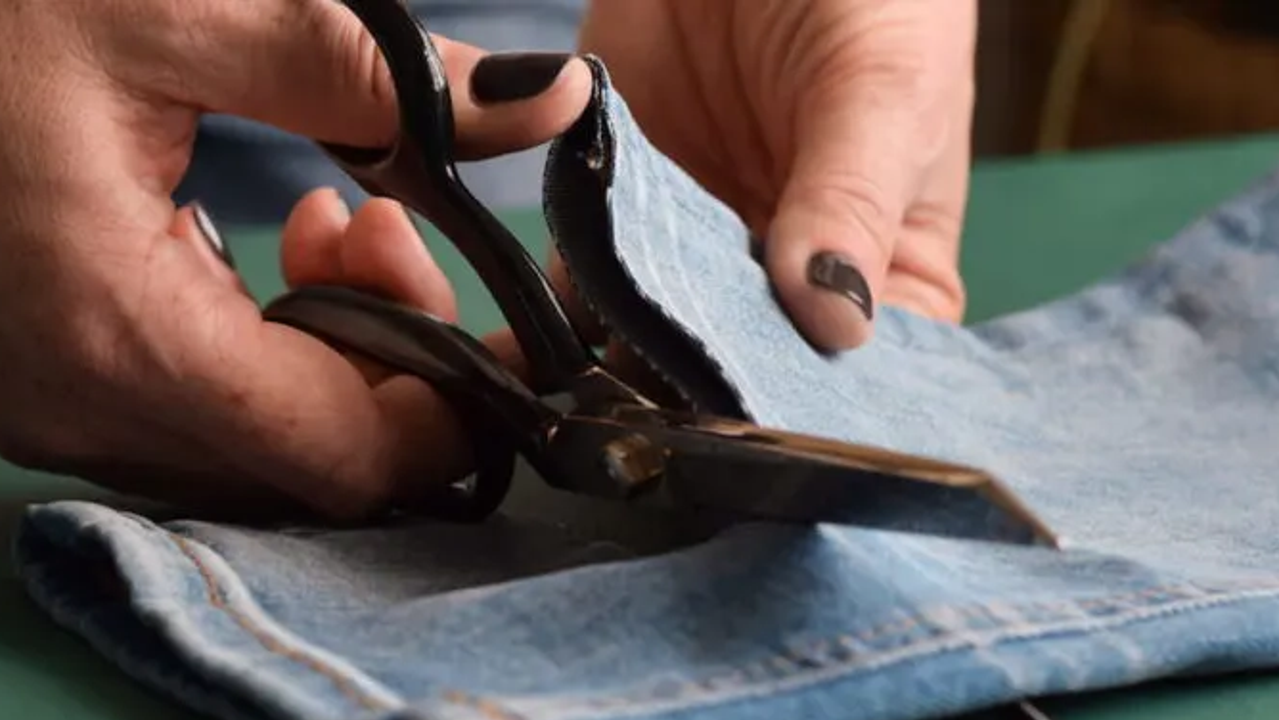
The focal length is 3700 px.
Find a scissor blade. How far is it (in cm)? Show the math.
Position in the image: (789, 477)
Endpoints: (554, 441), (1055, 537)
Apparent span = √((1055 − 554)² + (537 − 441)²) = 510 px
Physical span ≈ 7.0 cm
Distance from the camera = focal length × physical span ÷ apparent span = 3700 × 7.0 ÷ 510 = 50.8 cm
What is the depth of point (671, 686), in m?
0.49
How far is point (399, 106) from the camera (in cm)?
58.6
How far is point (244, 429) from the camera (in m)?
0.59
